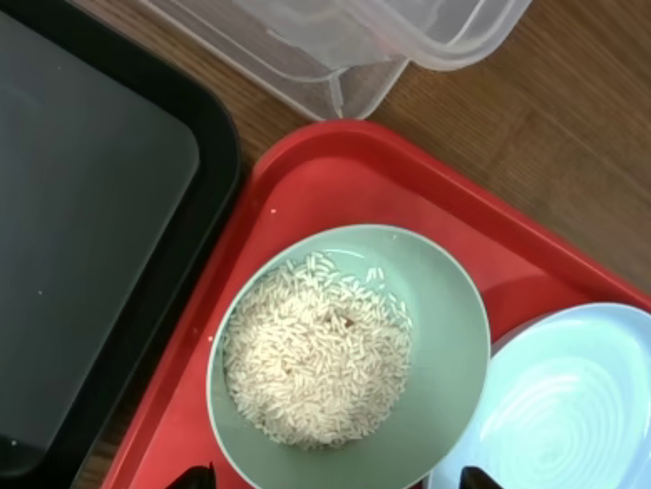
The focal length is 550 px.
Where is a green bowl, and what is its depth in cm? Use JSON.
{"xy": [345, 478], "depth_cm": 24.4}
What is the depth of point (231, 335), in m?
0.228
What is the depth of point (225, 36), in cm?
20.9
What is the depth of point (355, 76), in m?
0.225
